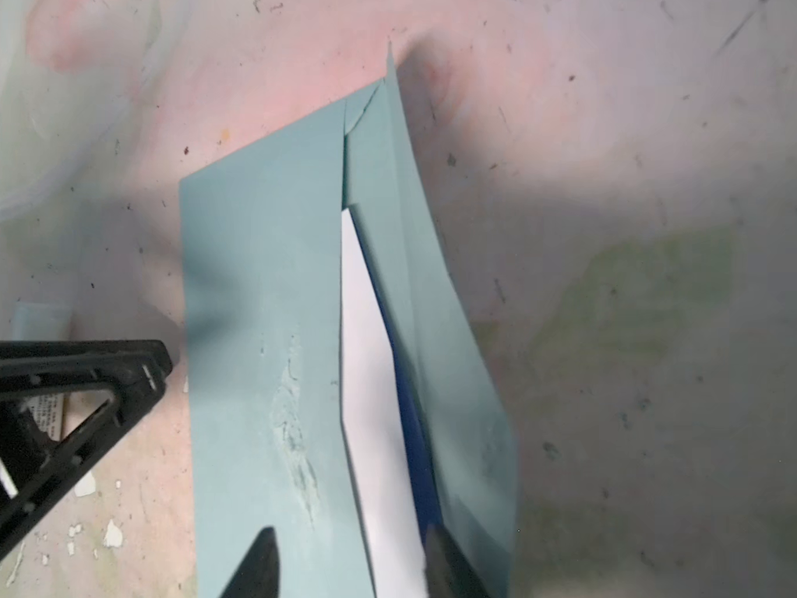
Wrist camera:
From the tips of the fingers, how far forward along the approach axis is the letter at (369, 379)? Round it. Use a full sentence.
Moving straight along its axis, the tool tip reaches the level of the letter at (369, 379) after 5 cm.
